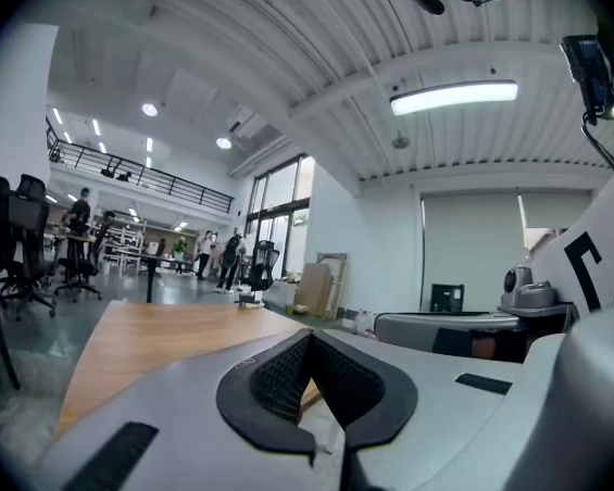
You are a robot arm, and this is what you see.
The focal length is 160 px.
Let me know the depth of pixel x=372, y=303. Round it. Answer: 2.5 m.
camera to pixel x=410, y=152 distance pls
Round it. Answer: 2.0 m.
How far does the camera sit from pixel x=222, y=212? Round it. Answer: 6.1 m.
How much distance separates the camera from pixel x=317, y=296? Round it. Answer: 2.9 m.
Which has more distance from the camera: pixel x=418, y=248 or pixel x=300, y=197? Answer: Pixel x=300, y=197.
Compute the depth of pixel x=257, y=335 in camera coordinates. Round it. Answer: 0.7 m.
